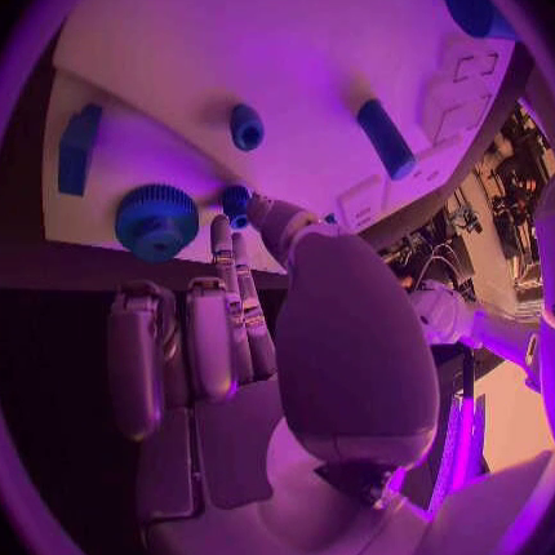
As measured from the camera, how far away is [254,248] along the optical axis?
21.6 cm

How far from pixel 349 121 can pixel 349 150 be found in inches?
1.06

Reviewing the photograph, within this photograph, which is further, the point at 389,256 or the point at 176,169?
the point at 389,256

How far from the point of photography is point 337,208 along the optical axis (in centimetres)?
19.8

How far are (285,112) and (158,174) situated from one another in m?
0.074

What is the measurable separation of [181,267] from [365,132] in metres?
0.216

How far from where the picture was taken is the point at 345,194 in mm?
171

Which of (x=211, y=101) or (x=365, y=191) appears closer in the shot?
(x=211, y=101)

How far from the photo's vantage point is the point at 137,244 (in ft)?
0.303

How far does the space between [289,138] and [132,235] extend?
0.362ft

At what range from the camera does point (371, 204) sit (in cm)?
19.9

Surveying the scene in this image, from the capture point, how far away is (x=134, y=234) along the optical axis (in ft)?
0.294

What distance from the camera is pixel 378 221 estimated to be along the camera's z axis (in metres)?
0.291

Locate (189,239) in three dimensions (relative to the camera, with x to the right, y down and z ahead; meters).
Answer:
(-0.068, -0.023, 0.122)

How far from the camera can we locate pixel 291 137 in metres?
0.084

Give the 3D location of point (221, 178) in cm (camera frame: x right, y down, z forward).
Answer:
(-3.6, -5.0, 9.9)

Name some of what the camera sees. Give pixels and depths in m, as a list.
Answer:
- blue cylinder (385, 137): 0.067 m
- blue gear (158, 218): 0.091 m
- small blue peg (247, 128): 0.059 m
